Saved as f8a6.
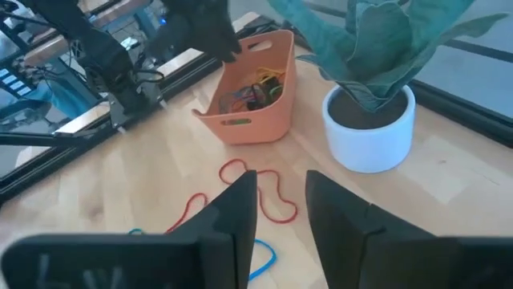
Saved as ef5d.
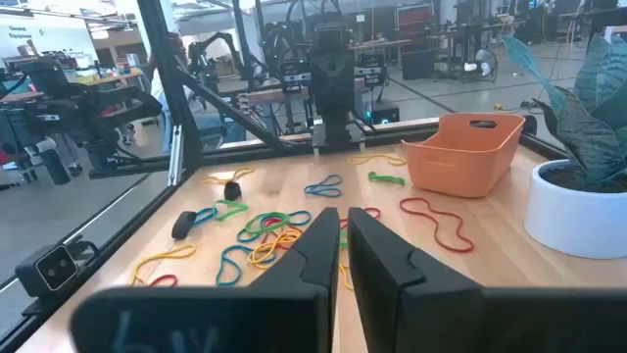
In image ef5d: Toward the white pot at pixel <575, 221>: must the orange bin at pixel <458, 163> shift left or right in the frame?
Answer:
right
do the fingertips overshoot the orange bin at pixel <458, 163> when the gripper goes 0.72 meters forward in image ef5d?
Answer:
yes
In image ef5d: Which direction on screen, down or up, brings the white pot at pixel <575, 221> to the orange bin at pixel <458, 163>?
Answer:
up
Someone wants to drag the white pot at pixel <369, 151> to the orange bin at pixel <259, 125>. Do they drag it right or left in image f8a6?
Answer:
left
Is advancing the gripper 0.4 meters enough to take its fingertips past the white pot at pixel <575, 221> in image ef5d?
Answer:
yes
